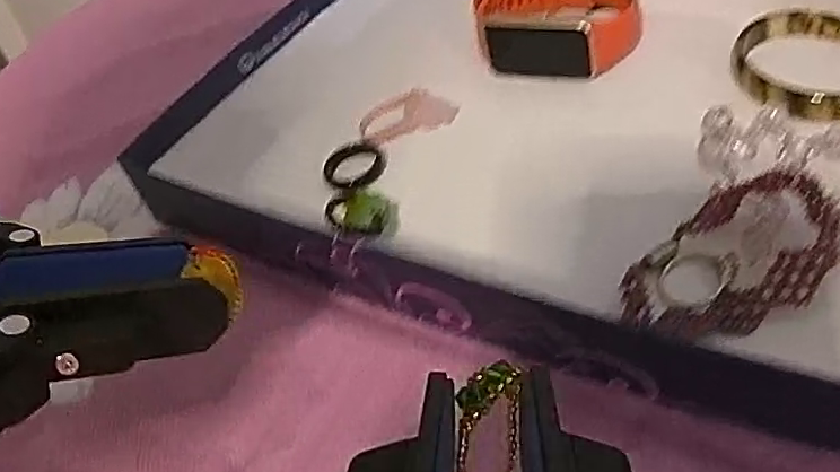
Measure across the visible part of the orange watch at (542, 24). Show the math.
Actual span ≈ 6.2 cm
Endpoints: (477, 27), (641, 20)
Span in the image = √((641 − 477)² + (27 − 20)²) = 164 px
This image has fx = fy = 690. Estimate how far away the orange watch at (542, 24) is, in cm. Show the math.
Distance = focal length × actual span / span in the image = 690 × 6.2 / 164 = 26.1 cm
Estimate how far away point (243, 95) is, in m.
0.273
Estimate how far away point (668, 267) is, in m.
0.183
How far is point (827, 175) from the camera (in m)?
0.191
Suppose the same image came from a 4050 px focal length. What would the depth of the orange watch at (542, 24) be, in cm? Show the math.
Distance = focal length × actual span / span in the image = 4050 × 6.2 / 164 = 153.1 cm
